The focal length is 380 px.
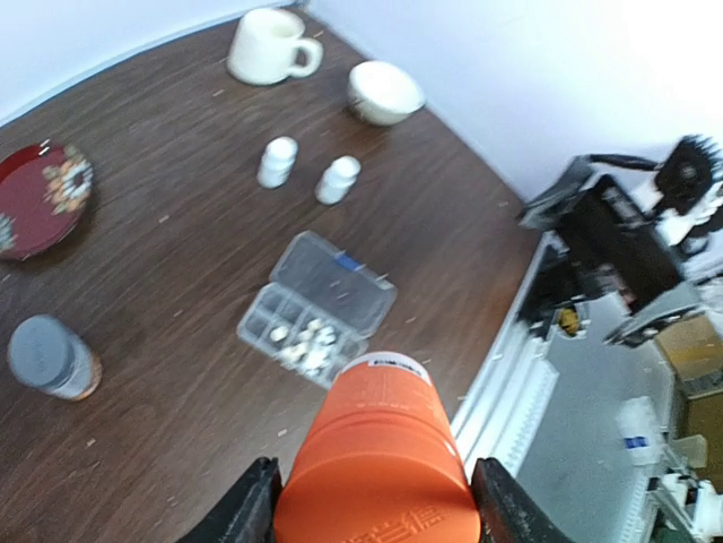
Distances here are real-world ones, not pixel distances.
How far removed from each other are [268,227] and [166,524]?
1.121 ft

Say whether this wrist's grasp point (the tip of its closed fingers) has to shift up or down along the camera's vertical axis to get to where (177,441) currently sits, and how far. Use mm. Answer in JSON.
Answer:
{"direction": "down", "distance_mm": 98}

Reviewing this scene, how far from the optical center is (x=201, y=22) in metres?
0.527

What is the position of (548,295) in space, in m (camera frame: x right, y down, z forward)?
(0.287, 0.021, 0.575)

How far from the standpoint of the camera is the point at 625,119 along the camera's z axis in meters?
0.523

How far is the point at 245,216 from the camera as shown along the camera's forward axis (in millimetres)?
430

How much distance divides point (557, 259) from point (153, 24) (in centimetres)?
81.4

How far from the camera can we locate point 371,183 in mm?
530

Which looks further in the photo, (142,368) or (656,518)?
(656,518)

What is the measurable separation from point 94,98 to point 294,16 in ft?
1.432

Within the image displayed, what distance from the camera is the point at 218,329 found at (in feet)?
1.211

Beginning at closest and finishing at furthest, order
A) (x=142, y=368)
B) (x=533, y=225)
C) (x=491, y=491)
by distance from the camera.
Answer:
(x=491, y=491) < (x=533, y=225) < (x=142, y=368)

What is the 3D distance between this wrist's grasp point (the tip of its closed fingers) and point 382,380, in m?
0.039

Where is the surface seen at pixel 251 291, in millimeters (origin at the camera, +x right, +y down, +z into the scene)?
(-131, 9, 399)

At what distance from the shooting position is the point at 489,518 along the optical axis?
0.075 meters

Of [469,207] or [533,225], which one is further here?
[469,207]

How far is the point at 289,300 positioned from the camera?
0.402 m

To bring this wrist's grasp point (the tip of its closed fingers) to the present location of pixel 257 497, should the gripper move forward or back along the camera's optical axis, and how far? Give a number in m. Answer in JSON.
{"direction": "back", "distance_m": 0.020}

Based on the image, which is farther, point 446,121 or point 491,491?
point 446,121

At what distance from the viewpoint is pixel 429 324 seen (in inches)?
18.99

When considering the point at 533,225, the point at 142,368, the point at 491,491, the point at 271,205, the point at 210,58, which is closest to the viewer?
the point at 491,491

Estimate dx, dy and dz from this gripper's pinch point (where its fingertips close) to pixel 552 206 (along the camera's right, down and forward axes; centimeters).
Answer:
(13.2, -10.9, 16.1)

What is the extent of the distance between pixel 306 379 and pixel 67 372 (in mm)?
237

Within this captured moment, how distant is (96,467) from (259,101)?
0.512 meters

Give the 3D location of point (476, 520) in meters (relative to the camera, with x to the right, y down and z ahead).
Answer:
(0.025, 0.056, 0.076)

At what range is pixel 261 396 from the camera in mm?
362

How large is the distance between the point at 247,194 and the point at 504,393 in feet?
1.403
